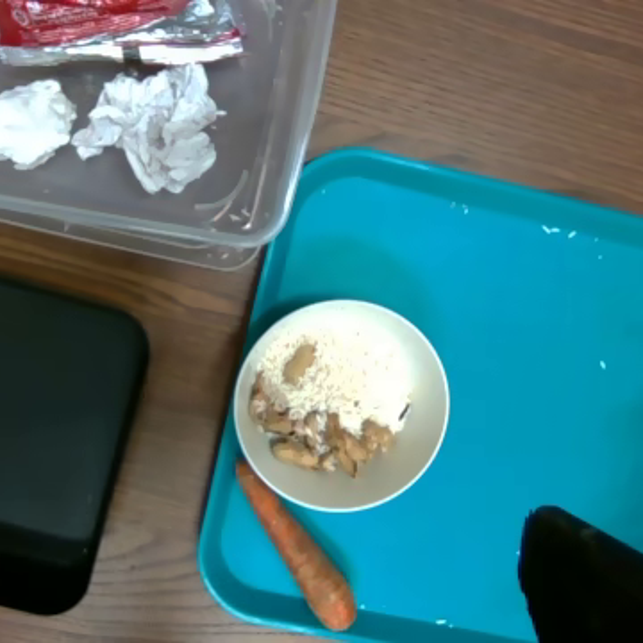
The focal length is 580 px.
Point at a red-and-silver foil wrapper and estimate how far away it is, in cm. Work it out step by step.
Position in the image: (152, 33)
Edge pixels: (0, 33), (242, 33)
Apparent size = 242 - 0 = 242 px
Physical size ~ 12.4 cm
Distance from the camera = focal length * physical size / apparent size = 580 * 12.4 / 242 = 29.7 cm
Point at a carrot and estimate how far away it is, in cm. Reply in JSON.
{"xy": [325, 590], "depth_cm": 35.1}
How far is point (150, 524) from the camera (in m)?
0.372
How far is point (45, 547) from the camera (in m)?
0.367
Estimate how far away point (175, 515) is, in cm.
37.2
